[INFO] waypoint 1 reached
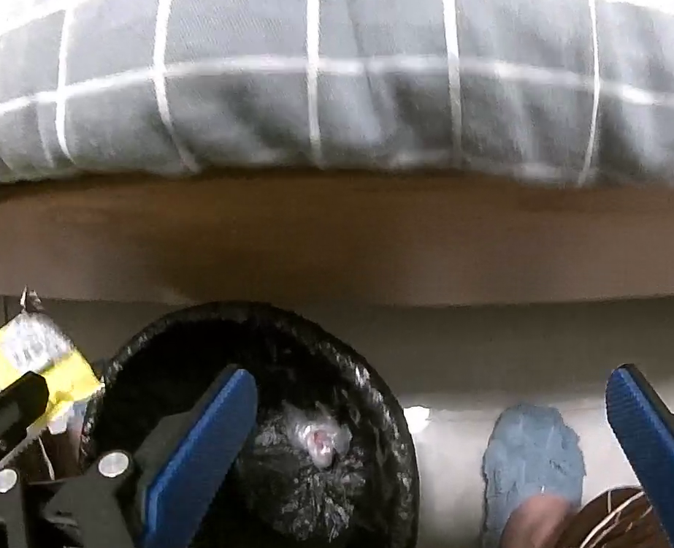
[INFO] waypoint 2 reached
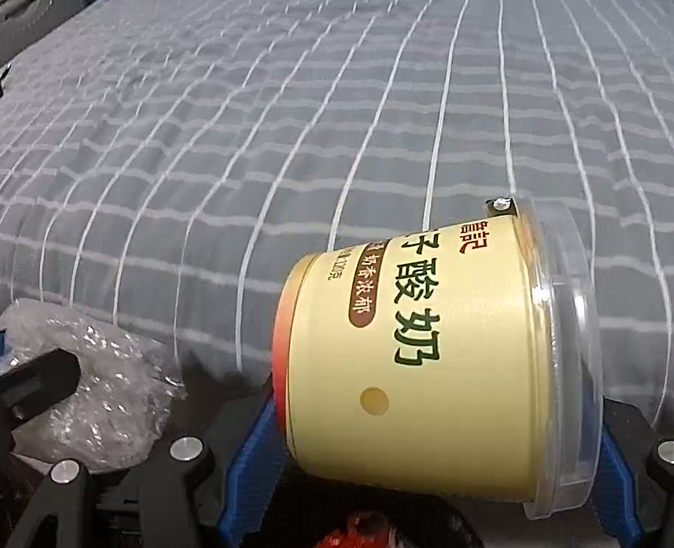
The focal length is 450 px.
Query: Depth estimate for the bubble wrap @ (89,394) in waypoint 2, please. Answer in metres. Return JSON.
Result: {"value_m": 0.153}
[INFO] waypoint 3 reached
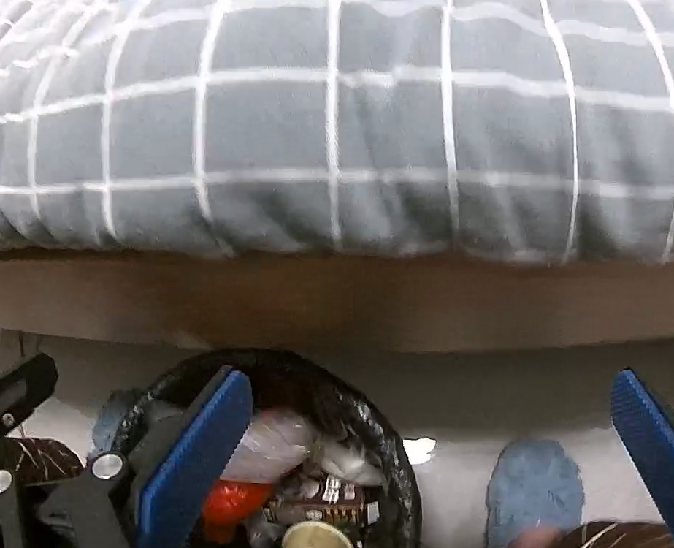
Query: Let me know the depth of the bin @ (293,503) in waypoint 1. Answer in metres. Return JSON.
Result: {"value_m": 0.502}
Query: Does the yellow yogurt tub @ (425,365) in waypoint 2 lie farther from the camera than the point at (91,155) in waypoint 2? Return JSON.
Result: {"value": false}
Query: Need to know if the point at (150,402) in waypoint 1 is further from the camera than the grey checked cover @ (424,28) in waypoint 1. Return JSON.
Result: {"value": true}
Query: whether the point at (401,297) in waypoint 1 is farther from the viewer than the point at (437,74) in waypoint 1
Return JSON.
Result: {"value": true}
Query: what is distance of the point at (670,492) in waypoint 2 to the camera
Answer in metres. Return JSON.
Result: {"value_m": 0.055}
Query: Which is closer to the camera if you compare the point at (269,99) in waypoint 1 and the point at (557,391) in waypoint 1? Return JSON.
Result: {"value": "point at (269,99) in waypoint 1"}
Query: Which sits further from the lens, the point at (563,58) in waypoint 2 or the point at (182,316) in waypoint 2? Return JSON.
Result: {"value": "point at (563,58) in waypoint 2"}
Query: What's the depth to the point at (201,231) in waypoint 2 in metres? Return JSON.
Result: {"value_m": 0.271}
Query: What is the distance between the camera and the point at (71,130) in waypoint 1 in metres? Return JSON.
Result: {"value_m": 0.139}
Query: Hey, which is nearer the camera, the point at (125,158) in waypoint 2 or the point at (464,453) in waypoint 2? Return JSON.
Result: {"value": "point at (464,453) in waypoint 2"}
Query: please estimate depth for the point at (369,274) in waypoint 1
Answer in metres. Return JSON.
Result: {"value_m": 0.291}
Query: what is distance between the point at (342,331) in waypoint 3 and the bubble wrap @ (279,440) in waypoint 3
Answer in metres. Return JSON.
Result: {"value_m": 0.177}
